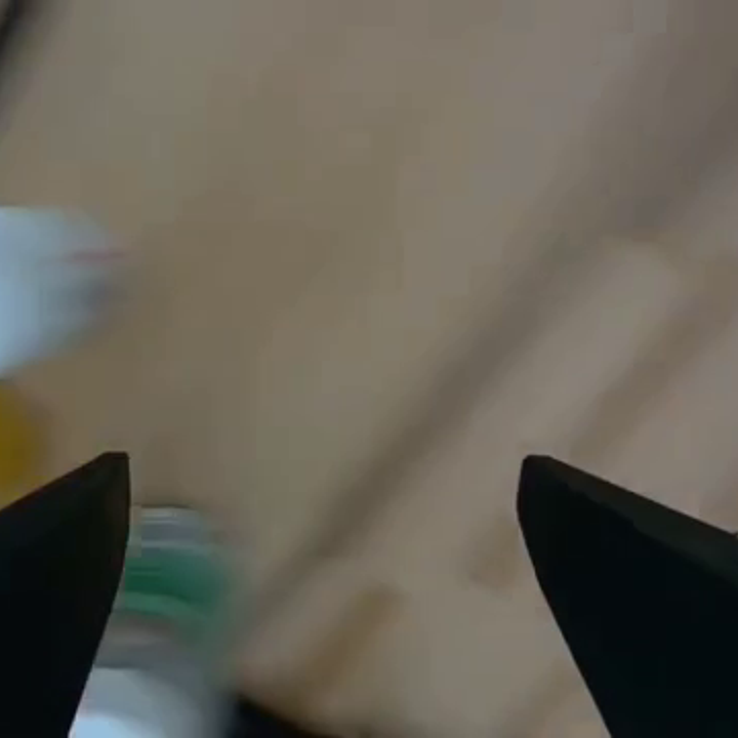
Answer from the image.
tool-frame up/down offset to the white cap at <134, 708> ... down: 0.103 metres
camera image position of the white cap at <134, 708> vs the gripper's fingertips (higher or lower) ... lower
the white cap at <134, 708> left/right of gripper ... left
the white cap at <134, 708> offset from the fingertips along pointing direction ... 0.053 metres
